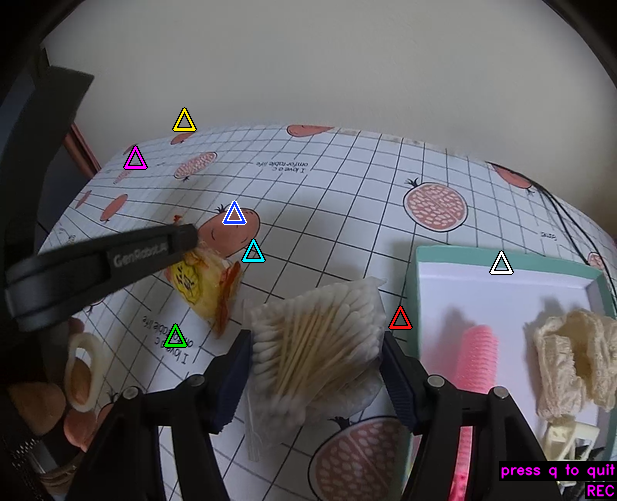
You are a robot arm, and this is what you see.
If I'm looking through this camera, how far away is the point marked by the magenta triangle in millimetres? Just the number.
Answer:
405
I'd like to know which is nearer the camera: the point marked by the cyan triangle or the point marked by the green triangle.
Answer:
point marked by the green triangle
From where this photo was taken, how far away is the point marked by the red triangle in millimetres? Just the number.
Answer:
144
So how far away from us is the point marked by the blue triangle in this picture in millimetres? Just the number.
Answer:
219
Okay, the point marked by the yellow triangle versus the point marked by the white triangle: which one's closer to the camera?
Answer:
point marked by the white triangle
